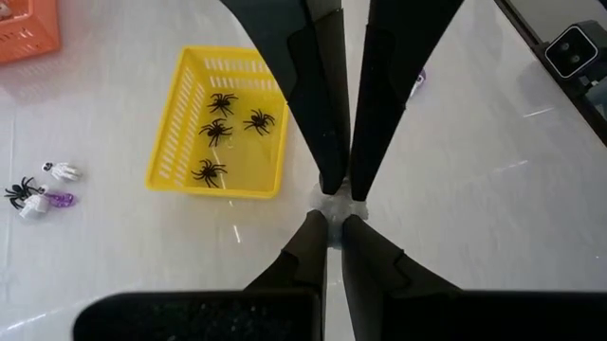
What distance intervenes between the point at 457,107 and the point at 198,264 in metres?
0.319

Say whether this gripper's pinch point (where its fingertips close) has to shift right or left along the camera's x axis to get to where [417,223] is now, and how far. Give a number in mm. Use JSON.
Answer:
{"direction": "right", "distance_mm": 98}

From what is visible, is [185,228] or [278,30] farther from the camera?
[185,228]

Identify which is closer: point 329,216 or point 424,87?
point 329,216

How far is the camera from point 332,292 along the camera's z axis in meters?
0.274

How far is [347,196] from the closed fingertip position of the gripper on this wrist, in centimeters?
1.4

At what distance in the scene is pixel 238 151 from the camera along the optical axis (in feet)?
1.053

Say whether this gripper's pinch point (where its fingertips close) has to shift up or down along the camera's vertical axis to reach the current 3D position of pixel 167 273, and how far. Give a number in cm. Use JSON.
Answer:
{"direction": "down", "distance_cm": 7.2}

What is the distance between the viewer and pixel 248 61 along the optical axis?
0.311 metres

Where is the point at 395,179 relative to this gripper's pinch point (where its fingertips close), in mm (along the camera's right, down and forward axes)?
(80, -13, 203)

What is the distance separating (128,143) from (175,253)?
13.3 centimetres

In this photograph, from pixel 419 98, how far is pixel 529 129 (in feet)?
0.407

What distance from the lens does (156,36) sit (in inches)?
14.97

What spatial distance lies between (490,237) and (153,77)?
40.3cm

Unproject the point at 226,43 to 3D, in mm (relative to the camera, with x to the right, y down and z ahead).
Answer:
(-98, -160, 376)

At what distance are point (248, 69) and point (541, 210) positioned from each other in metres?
0.329

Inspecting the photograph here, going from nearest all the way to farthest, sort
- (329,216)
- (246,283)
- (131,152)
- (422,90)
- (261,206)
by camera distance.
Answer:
(329,216) < (246,283) < (261,206) < (131,152) < (422,90)

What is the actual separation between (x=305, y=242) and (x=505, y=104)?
1.192 feet

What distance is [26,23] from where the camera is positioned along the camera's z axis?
0.334 m

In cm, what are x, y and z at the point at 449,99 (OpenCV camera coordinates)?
(16.3, -8.4, 34.8)

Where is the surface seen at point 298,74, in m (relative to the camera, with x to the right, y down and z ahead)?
(-0.002, -0.024, 0.075)

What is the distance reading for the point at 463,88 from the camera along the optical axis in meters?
0.354

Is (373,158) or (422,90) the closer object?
(373,158)

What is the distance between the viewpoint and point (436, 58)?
0.369 metres

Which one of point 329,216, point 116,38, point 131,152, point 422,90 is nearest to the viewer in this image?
point 329,216

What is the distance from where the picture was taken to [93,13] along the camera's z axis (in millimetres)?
394

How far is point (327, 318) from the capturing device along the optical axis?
10.49 inches
